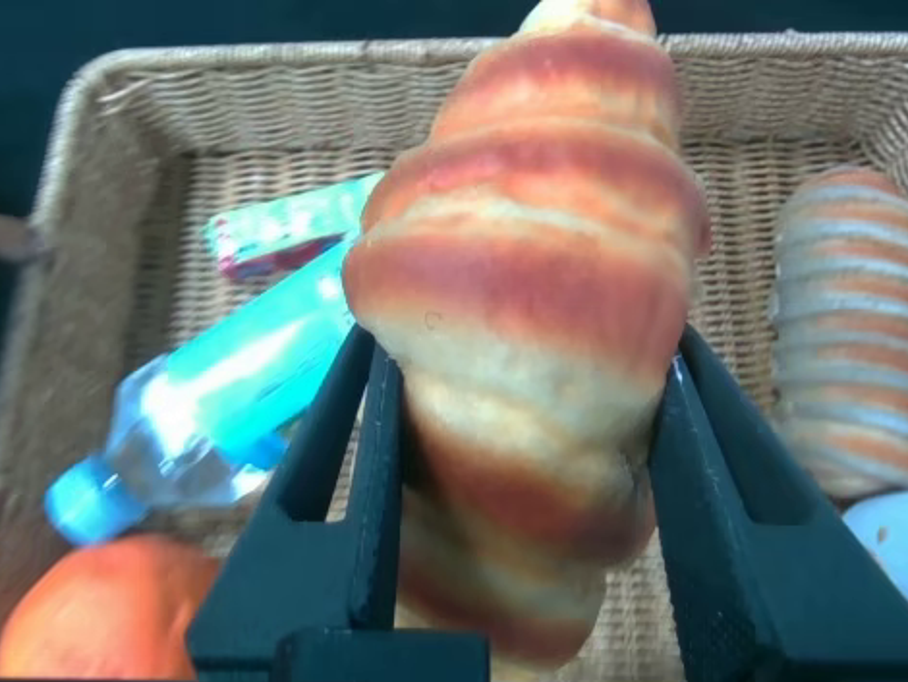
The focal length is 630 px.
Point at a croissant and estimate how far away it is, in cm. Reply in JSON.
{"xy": [536, 219], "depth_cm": 8.9}
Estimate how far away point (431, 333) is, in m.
0.091
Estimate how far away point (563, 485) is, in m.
0.094
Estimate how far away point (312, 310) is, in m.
0.241
